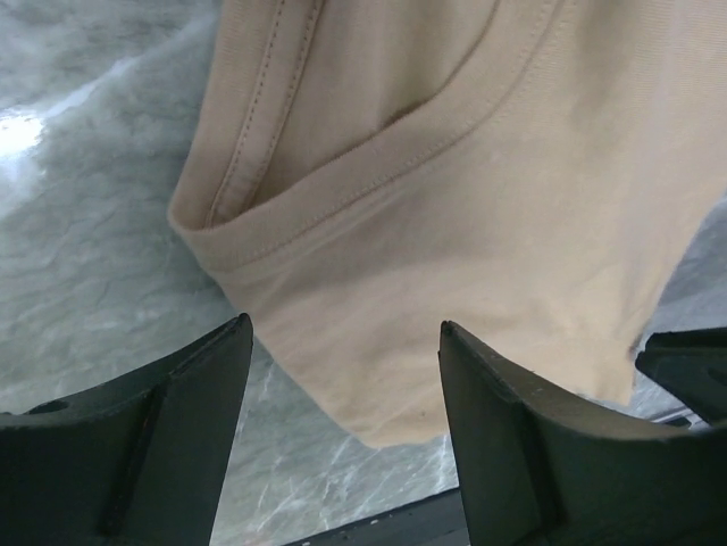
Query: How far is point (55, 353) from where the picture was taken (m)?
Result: It's roughly 0.149 meters from the lens.
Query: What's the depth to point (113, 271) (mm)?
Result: Roughly 140 millimeters from the viewpoint.
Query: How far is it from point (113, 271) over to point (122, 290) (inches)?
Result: I'd say 0.3 inches.
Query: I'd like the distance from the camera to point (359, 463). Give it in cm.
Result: About 27.1 centimeters from the camera.
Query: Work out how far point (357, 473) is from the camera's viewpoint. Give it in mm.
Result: Around 277 millimeters.
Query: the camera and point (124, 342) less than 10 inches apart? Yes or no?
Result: yes
